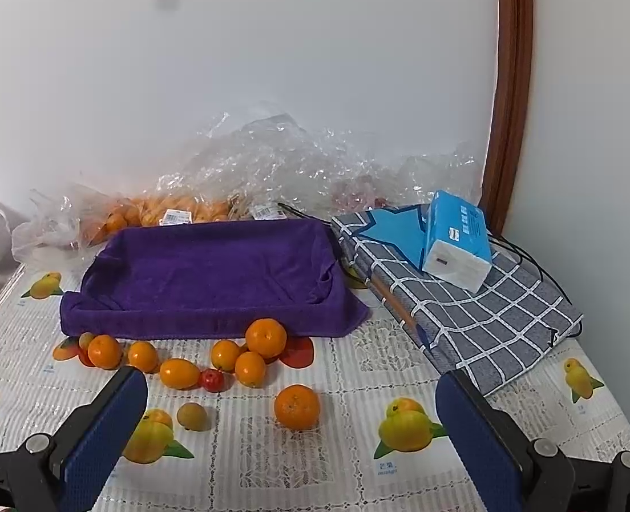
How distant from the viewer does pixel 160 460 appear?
9.91 inches

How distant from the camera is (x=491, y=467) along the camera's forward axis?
0.070 metres

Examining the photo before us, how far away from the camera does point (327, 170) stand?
0.634 meters

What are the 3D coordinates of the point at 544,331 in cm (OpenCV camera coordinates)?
(28.8, 9.0, 36.5)

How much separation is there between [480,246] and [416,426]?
25.7 centimetres

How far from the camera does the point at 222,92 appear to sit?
0.577 m

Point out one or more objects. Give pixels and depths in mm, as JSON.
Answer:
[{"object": "small red fruit", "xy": [213, 379], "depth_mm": 320}, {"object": "checked grey cloth bag", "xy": [473, 305], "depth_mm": 425}, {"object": "small brownish fruit", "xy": [192, 416], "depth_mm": 280}, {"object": "purple towel", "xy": [210, 276], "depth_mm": 477}, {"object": "blue tissue pack", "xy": [456, 239], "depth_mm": 434}]

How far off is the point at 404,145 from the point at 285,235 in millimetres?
318

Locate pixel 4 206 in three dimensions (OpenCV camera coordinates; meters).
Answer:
(-0.749, -0.133, 0.601)

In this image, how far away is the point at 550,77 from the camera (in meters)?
0.490

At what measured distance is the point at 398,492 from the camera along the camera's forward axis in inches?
9.49

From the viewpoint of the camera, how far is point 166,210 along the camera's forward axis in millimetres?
588

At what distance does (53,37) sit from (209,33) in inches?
13.05

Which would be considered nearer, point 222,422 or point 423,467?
point 423,467

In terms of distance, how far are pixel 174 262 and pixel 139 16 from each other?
46.2 cm

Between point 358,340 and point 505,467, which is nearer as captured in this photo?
point 505,467

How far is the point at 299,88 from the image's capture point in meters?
0.591

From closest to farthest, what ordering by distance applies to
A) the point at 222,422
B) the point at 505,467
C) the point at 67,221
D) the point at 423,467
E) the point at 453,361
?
the point at 505,467 → the point at 423,467 → the point at 222,422 → the point at 453,361 → the point at 67,221
